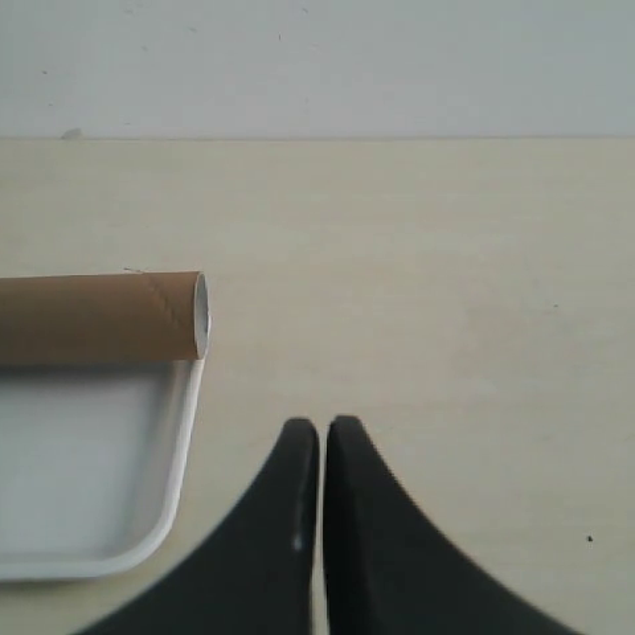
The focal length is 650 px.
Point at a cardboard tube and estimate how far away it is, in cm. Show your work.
Position in the image: (126, 318)
Edge pixels: (56, 276), (58, 362)
Span in pixels = sqrt((58 - 56)^2 + (362 - 276)^2) = 86 px
True span: about 4.7 cm
Distance = focal length * true span / span in pixels = 650 * 4.7 / 86 = 35.5 cm
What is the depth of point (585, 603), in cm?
27.6
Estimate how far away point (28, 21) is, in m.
0.586
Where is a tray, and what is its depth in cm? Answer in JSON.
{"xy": [46, 470], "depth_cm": 32.9}
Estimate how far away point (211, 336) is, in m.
0.413
